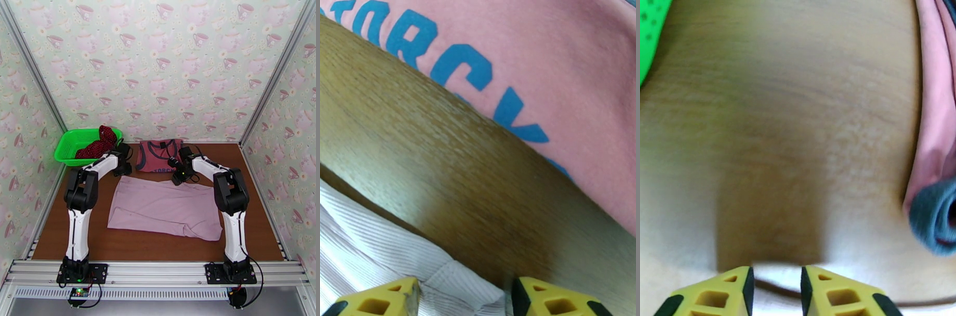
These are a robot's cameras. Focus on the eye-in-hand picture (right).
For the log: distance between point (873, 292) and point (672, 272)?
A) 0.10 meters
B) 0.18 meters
A
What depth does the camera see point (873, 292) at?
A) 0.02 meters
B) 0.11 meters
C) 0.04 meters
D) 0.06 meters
D
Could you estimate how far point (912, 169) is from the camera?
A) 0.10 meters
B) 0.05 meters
A
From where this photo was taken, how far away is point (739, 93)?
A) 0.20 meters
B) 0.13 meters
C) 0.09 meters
C
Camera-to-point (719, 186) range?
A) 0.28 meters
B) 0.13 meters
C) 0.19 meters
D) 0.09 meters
D
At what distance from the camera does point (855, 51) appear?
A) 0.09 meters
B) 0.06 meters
A
